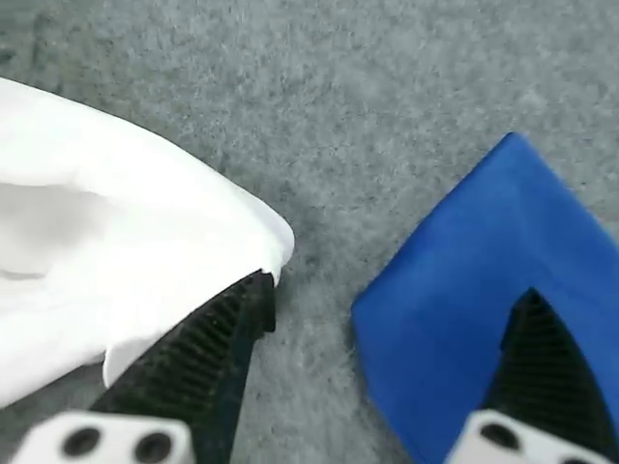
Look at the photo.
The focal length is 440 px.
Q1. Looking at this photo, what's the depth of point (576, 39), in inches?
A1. Approx. 10.0 in

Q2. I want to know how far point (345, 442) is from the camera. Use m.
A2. Approx. 0.222 m

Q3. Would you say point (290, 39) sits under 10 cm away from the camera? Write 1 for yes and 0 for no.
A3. 0

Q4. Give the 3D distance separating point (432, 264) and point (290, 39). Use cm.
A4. Approx. 12.8 cm

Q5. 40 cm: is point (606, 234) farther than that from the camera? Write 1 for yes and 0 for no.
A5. 0

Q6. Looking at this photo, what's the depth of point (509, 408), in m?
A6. Approx. 0.082 m

